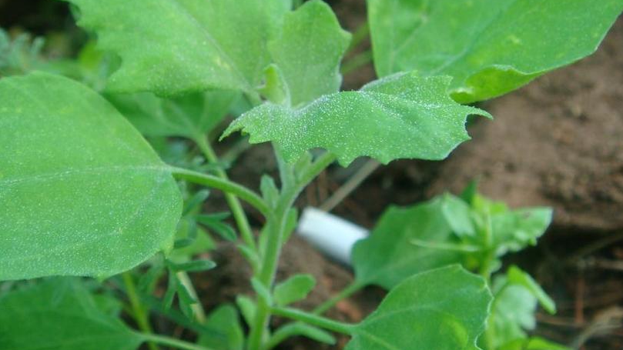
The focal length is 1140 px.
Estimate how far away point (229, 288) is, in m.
0.257
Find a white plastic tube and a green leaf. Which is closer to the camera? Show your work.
White plastic tube: pixel (329, 233), depth ≈ 27.0 cm
Green leaf: pixel (500, 7), depth ≈ 21.3 cm
Compare the depths: 21.3 < 27.0
Closer: green leaf
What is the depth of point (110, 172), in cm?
19.4
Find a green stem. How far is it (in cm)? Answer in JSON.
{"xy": [270, 270], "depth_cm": 21.6}
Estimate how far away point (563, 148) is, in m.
0.282
